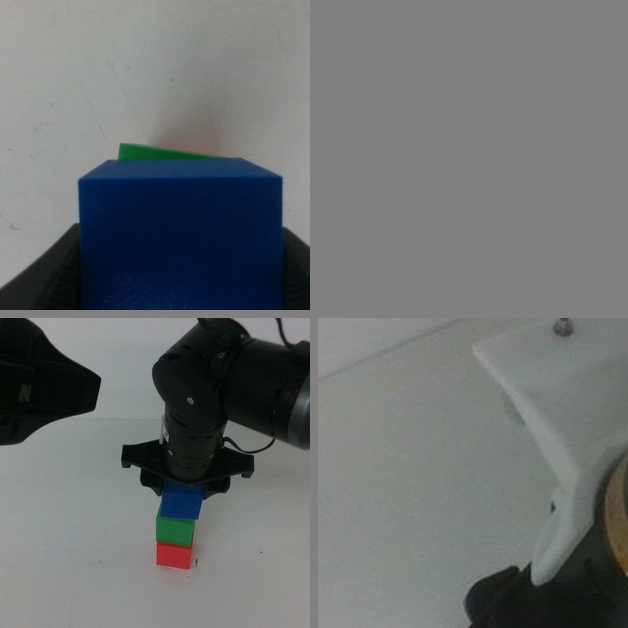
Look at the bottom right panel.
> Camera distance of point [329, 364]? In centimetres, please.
Approx. 71.0 cm.
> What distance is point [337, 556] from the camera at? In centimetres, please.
Approx. 60.7 cm.
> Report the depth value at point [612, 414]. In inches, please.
Approx. 11.2 in.
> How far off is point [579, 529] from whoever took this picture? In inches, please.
Approx. 11.0 in.
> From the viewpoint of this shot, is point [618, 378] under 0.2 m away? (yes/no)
No.
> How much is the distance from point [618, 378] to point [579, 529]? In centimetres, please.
Approx. 5.1 cm.
